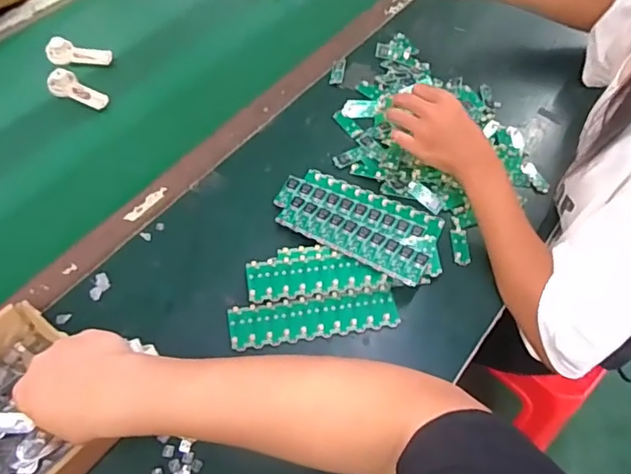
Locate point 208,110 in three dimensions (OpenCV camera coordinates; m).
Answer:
(-0.153, -0.179, 0.787)

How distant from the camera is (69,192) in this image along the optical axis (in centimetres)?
71.4

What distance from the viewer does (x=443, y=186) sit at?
692 millimetres

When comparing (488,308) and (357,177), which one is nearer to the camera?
(488,308)

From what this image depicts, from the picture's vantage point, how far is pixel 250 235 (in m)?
0.65

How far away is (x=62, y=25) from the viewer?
881 mm

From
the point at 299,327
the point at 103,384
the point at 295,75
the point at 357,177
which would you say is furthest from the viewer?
the point at 295,75

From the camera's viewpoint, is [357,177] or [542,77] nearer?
[357,177]

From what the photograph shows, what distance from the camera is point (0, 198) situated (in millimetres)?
691

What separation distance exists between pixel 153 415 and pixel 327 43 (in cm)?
64.0

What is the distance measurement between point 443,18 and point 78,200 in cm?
62.1

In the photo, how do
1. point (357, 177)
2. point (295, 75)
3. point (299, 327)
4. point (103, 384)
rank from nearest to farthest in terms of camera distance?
point (103, 384)
point (299, 327)
point (357, 177)
point (295, 75)

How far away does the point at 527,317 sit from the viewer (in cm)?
58.1

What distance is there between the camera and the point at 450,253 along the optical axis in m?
0.64

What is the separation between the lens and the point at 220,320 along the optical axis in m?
0.59

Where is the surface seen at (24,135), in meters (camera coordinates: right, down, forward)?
(-0.383, -0.132, 0.724)

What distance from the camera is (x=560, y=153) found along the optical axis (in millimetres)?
752

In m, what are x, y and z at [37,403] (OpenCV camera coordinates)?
(-0.214, 0.130, 0.413)

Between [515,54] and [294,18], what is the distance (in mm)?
353

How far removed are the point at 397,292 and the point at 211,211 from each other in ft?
0.81

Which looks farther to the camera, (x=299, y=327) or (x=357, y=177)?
(x=357, y=177)

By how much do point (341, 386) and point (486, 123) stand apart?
49.9 cm

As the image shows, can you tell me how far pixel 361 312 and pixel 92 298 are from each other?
0.30 m
